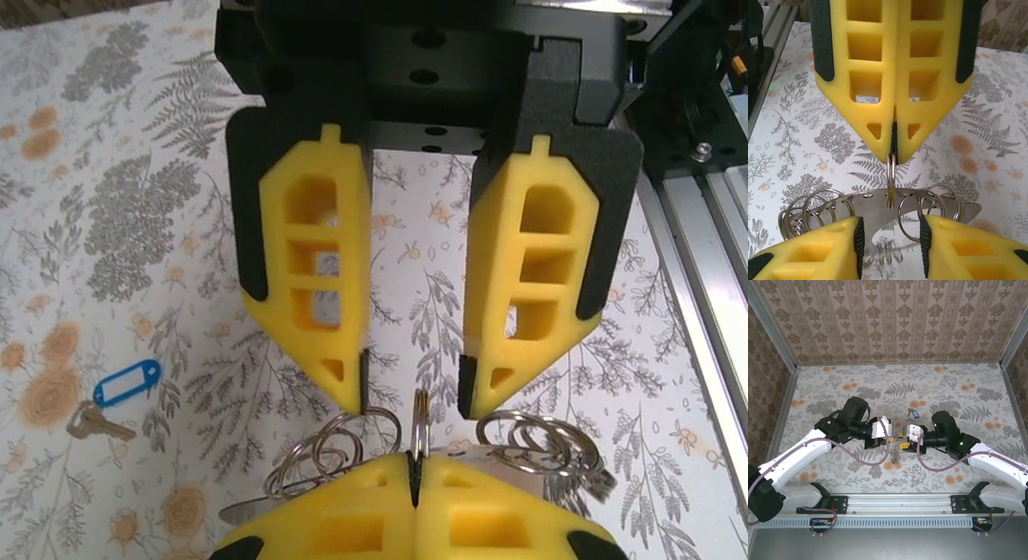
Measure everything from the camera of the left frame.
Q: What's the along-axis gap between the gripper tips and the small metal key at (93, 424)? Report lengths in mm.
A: about 191 mm
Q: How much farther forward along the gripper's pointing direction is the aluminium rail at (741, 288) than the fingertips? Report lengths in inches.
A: about 8.3 in
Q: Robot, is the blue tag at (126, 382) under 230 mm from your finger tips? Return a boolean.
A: false
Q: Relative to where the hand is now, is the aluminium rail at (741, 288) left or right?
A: right
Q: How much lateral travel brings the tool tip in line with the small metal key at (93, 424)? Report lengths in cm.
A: left by 21.6 cm
